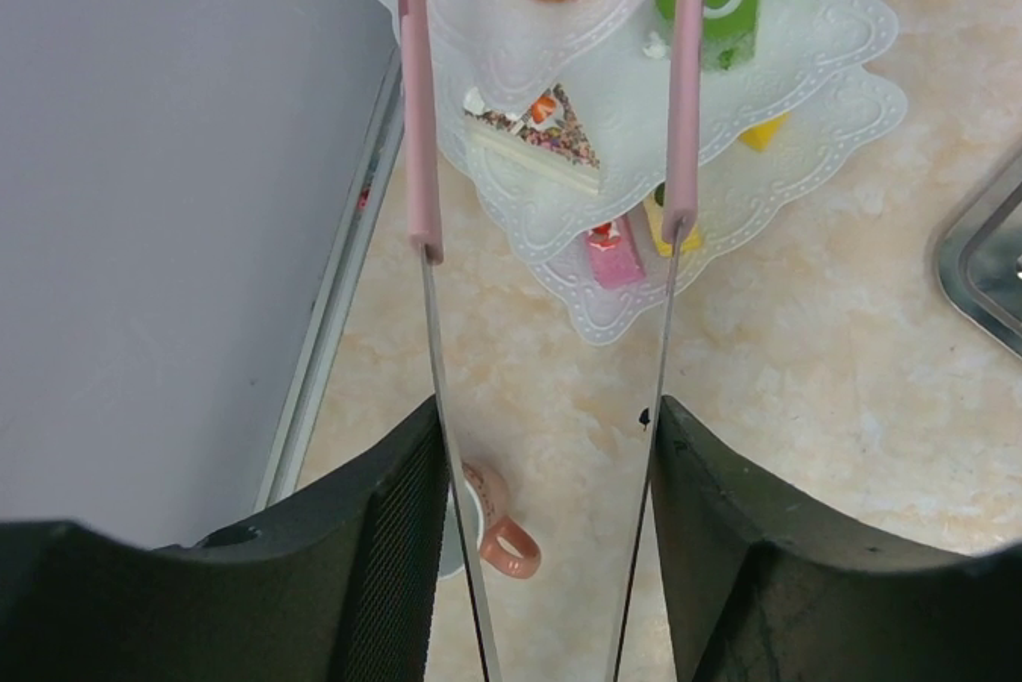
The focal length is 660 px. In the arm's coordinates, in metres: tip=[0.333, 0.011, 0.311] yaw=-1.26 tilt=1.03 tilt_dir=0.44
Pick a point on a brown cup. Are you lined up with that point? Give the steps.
Brown cup: at (515, 563)
Spot straight below the gripper: (646, 421)
Error right in the picture ≈ -0.072 m
Error up in the picture ≈ -0.082 m
Picture right, in the arm's axes = (cos(yaw), sin(yaw)) = (cos(-1.26), sin(-1.26)) = (0.306, -0.952)
Picture up, in the arm's axes = (-sin(yaw), cos(yaw)) = (0.952, 0.306)
Move = error right × picture right + error up × picture up = -0.072 × (0.306, -0.952) + (-0.082) × (0.952, 0.306) = (-0.100, 0.043) m
Goal = tip + move = (0.333, 0.011) + (-0.100, 0.043) = (0.233, 0.054) m
Distance to move = √((-0.100)² + 0.043²) = 0.109 m
Lined up (within 0.02 m)? 0.109 ≥ 0.02, so no
